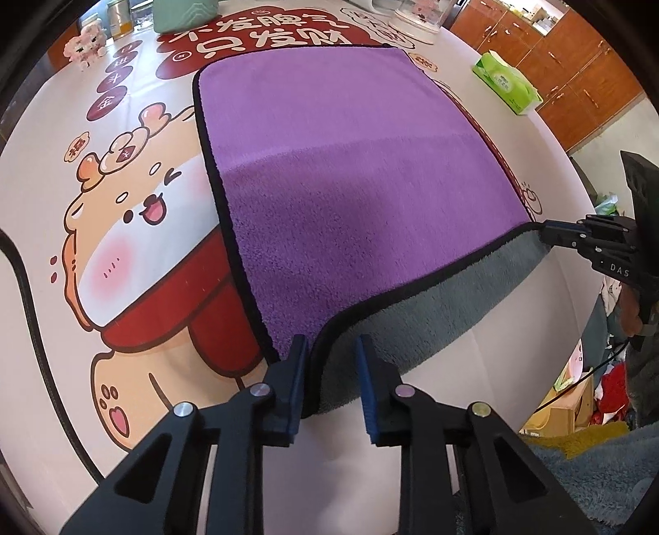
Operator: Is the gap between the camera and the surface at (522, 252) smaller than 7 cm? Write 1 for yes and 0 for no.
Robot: 0
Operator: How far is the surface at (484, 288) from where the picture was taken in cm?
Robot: 16.2 cm.
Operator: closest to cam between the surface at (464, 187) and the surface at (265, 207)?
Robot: The surface at (265, 207).
